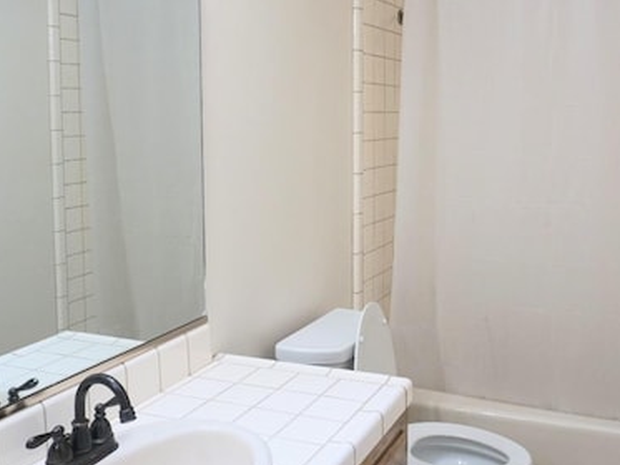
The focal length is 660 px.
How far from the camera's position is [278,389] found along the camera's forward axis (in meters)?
1.60

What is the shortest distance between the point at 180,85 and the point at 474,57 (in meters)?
1.27

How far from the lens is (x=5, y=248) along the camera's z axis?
1.33m

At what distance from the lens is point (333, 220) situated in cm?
247

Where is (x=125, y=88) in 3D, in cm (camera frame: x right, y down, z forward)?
(-42, -33, 156)

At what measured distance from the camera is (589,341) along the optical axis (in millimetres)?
2470

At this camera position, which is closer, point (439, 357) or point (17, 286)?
point (17, 286)

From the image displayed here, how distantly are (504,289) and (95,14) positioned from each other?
1798mm

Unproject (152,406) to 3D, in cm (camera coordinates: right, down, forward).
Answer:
(-34, 38, 154)

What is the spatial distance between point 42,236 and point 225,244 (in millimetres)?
544

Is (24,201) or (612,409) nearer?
(24,201)

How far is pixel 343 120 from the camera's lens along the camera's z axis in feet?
8.18

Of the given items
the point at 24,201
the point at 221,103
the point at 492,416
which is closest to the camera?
the point at 24,201

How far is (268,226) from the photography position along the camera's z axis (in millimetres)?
2052

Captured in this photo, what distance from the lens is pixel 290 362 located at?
1.88 m

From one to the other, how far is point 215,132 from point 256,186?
25 cm

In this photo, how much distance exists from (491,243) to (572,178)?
404 millimetres

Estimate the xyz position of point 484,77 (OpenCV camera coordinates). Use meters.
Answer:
(0.67, -0.60, 2.45)

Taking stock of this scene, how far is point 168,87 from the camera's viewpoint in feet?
5.40

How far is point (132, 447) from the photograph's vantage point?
52.2 inches

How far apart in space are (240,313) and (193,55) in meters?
0.72

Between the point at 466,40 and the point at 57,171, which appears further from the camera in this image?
the point at 466,40

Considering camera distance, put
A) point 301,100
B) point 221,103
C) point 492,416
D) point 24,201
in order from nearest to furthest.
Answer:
point 24,201, point 221,103, point 301,100, point 492,416
